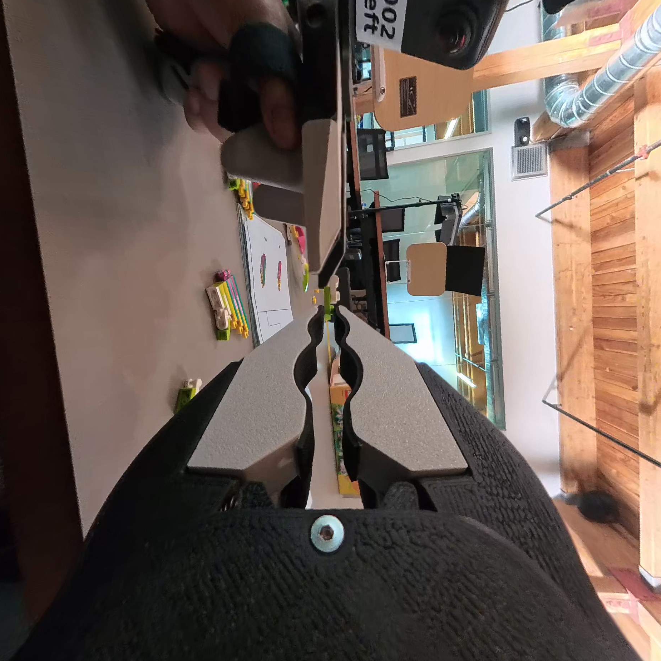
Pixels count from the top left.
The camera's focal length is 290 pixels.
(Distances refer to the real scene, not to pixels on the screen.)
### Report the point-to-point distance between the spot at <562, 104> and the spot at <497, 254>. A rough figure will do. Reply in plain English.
Somewhere around 1.5 m.

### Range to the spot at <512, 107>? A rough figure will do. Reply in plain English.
The depth is 3.6 m.

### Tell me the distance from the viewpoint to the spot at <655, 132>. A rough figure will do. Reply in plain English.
Somewhere near 2.4 m.

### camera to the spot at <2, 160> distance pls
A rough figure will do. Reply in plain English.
0.1 m.

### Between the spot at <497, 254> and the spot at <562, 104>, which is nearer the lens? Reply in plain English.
The spot at <562, 104> is in front.

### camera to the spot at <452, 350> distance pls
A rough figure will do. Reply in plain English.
Close to 4.0 m.

